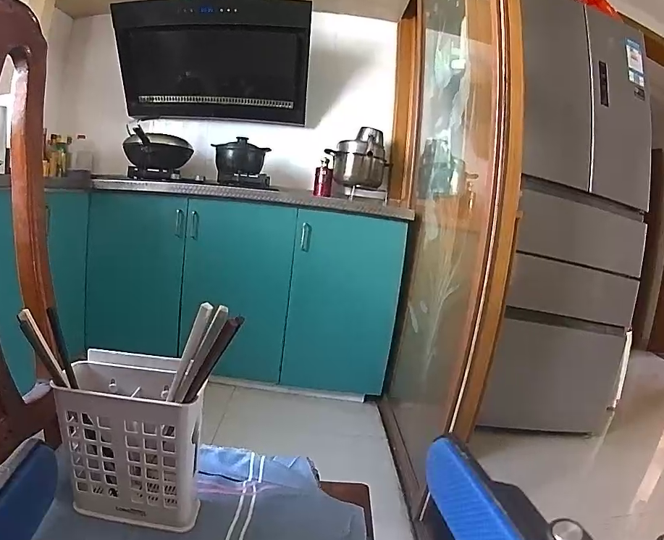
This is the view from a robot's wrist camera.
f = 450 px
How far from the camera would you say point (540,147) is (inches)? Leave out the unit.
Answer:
60.1
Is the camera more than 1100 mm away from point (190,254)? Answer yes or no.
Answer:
yes
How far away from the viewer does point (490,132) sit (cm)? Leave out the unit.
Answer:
99.5
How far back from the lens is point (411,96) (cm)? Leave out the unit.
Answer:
195.7
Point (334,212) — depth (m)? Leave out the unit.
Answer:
1.671
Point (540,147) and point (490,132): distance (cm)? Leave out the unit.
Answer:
68.9
